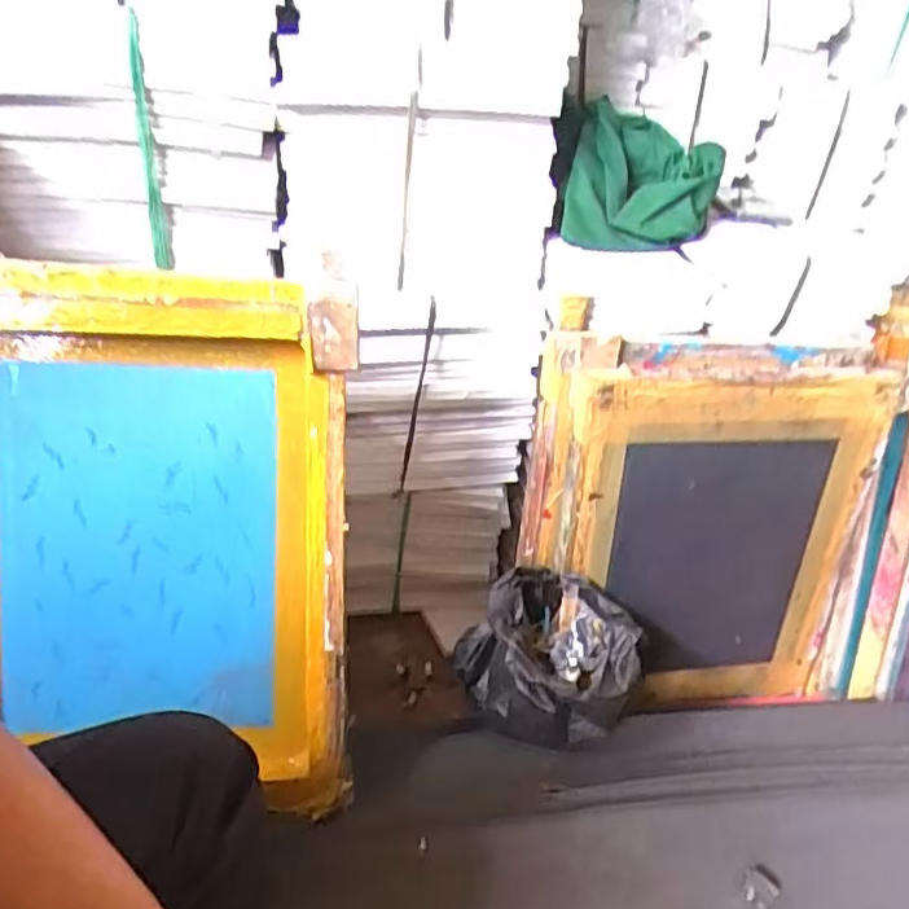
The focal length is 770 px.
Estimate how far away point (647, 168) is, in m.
0.837
